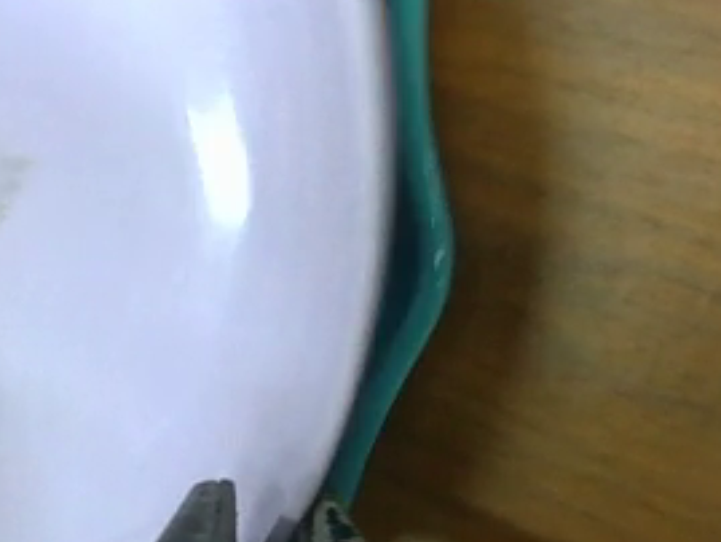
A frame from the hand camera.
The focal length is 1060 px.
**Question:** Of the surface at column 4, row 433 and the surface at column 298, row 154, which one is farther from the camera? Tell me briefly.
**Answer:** The surface at column 4, row 433 sits farther back.

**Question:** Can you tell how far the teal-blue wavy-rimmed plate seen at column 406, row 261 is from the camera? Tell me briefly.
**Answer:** Depth: 16.4 cm.

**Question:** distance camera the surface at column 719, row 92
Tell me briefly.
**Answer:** That's 16.1 cm.

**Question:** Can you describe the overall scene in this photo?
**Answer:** A shiny white, round-edged dish fills the left side, resting in or on a teal item with a wavy rim. Brown wood-grain surface shows on the right. Dark gripper tips poke in at the bottom edge.

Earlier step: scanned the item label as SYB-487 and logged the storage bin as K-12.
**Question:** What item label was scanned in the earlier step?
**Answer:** The scanned item label was SYB-487.

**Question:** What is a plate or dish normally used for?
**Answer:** It is normally used for holding or serving food.

